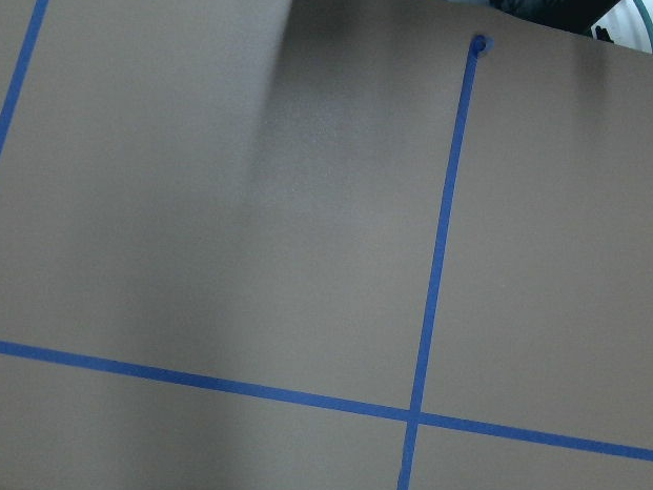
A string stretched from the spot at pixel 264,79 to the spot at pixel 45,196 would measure 21.9 centimetres.
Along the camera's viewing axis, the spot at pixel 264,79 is 45.6 centimetres out.
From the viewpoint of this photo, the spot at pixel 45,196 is 41.8 centimetres away.
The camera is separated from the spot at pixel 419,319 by 44.3 centimetres.
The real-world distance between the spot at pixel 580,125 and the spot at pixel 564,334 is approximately 21.0 centimetres.
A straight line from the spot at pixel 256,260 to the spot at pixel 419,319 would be 15.7 centimetres long.
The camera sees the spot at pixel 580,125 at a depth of 48.8 centimetres.
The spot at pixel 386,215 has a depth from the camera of 45.2 centimetres.
